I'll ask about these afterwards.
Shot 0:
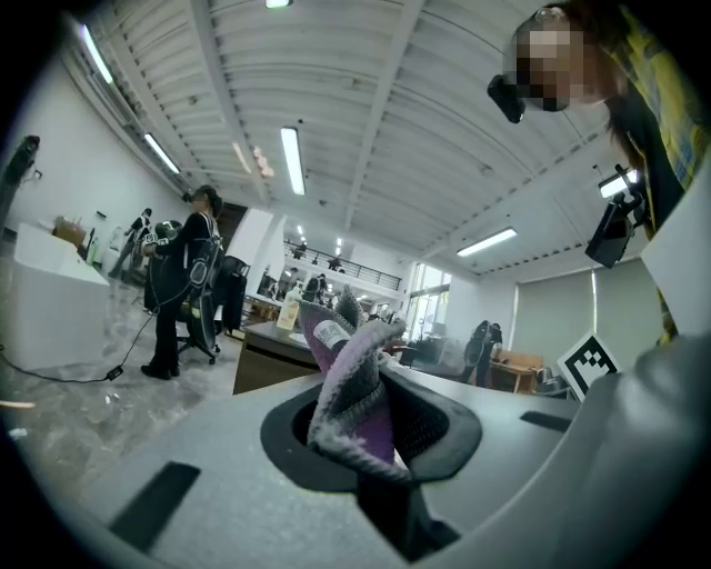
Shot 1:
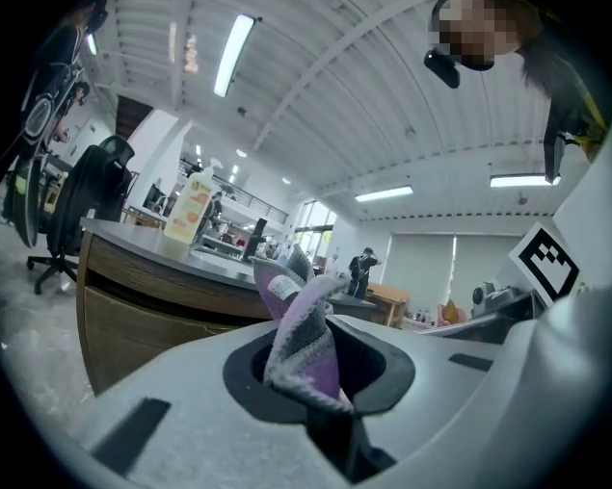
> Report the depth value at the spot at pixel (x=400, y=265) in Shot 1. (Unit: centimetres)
355 cm
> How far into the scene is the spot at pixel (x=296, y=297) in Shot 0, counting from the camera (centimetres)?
101 cm
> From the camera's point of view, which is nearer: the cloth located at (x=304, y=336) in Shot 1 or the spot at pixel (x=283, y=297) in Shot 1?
the cloth located at (x=304, y=336) in Shot 1
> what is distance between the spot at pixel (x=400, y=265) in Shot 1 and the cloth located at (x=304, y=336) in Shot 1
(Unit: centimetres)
437 cm
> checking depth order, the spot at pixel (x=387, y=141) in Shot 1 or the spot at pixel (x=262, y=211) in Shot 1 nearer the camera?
the spot at pixel (x=387, y=141) in Shot 1
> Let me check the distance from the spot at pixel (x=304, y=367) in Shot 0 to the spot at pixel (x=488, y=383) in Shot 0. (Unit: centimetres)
348 cm
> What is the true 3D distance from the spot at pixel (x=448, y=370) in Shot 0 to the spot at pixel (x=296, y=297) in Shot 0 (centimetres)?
413 cm
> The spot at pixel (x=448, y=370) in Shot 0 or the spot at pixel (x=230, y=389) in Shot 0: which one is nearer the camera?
the spot at pixel (x=230, y=389) in Shot 0
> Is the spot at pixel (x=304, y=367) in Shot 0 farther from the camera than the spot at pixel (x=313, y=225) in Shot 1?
no
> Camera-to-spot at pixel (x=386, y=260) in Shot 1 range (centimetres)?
388 cm
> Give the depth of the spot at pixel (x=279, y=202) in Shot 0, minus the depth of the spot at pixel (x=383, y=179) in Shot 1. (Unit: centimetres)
86 cm
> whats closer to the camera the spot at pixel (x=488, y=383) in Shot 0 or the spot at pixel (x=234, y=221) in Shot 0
the spot at pixel (x=488, y=383) in Shot 0
